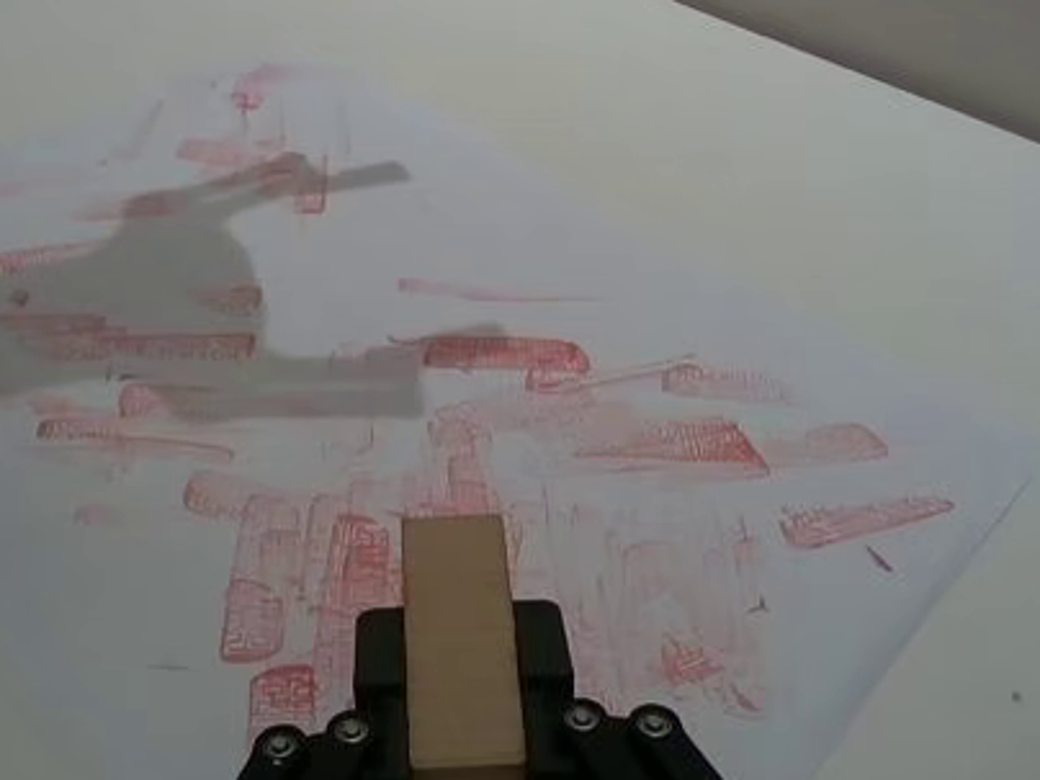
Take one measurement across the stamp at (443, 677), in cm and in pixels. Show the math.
True size ≈ 1.7 cm
Edges: (404, 679), (517, 674)
Apparent size = √((517 − 404)² + (679 − 674)²) = 113 px
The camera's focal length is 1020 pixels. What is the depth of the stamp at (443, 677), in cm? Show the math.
Distance from the camera = focal length × true size / apparent size = 1020 × 1.7 / 113 = 15.3 cm
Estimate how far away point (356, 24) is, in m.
0.39
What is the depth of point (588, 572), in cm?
20.7
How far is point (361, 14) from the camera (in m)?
0.40
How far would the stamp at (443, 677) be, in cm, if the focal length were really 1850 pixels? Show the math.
Distance from the camera = focal length × true size / apparent size = 1850 × 1.7 / 113 = 27.8 cm
